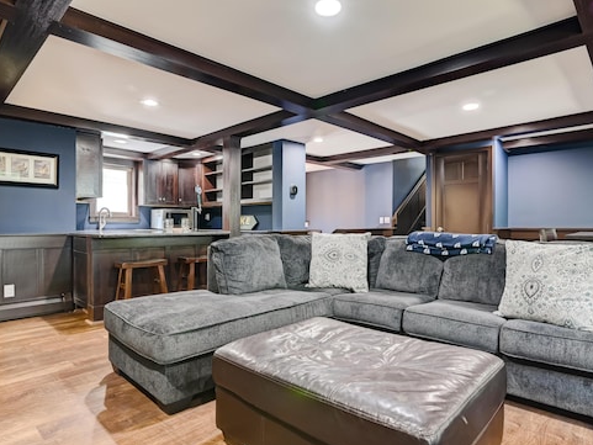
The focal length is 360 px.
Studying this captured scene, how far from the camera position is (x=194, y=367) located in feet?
6.81

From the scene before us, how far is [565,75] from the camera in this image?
10.6 feet

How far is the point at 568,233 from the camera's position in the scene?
535 centimetres

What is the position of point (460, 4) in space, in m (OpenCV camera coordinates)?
(0.99, -1.31, 2.15)

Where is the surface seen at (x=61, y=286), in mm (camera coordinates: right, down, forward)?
(-2801, 765, 4475)

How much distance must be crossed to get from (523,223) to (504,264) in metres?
4.11

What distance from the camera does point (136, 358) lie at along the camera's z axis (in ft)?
7.21

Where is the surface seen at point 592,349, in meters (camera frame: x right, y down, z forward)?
(1.44, 0.62, 1.72)

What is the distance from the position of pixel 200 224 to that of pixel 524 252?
256 inches

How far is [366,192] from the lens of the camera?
8.00 metres

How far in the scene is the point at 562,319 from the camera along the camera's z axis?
6.16 feet

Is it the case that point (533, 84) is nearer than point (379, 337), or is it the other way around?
point (379, 337)

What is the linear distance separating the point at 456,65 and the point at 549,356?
85.1 inches

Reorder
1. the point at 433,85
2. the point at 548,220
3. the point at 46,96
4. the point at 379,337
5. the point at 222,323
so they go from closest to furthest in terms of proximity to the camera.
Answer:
the point at 379,337 → the point at 222,323 → the point at 433,85 → the point at 46,96 → the point at 548,220

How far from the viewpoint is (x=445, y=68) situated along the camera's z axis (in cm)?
288

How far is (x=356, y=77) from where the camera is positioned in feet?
10.8

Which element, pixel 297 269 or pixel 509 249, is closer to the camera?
pixel 509 249

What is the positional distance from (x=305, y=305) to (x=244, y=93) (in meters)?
2.03

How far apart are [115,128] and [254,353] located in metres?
4.53

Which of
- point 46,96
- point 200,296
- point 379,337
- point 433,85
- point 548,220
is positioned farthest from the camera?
point 548,220

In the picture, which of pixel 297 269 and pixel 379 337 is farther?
pixel 297 269

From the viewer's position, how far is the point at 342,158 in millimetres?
7051

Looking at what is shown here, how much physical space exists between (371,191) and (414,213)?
3.47ft
